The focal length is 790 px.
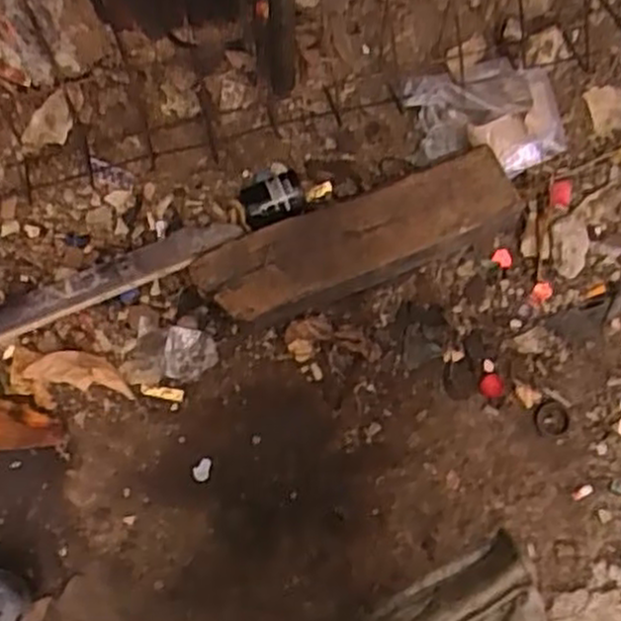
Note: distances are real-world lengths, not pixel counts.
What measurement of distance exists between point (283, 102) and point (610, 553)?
29.56 inches

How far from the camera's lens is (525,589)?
517mm

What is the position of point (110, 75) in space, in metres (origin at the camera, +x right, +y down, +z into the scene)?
(-0.273, -0.320, 1.048)

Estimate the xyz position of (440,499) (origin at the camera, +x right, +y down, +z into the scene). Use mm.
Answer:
(171, 251, 1070)

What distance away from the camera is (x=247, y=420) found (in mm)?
1088

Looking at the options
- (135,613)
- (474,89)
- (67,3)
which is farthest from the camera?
(474,89)

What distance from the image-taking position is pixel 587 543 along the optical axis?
3.514ft

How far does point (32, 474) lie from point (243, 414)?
29.5 centimetres

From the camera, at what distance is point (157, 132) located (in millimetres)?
1108

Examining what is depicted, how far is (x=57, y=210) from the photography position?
3.617 ft

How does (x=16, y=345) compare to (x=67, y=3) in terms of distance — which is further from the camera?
(x=16, y=345)

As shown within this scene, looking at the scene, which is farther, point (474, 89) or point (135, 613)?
point (474, 89)

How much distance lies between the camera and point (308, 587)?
3.350 ft

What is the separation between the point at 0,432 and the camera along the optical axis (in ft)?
3.366

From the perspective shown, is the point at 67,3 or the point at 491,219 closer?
the point at 67,3

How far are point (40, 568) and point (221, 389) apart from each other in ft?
1.083

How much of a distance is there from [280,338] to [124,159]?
1.123 feet

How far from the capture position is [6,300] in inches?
41.94

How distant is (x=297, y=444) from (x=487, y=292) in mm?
350

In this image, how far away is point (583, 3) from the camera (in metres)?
1.163

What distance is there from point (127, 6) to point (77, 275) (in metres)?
0.363

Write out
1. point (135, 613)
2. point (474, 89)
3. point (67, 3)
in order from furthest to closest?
1. point (474, 89)
2. point (135, 613)
3. point (67, 3)

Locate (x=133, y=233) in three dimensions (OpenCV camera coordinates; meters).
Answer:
(-0.255, -0.111, 1.119)
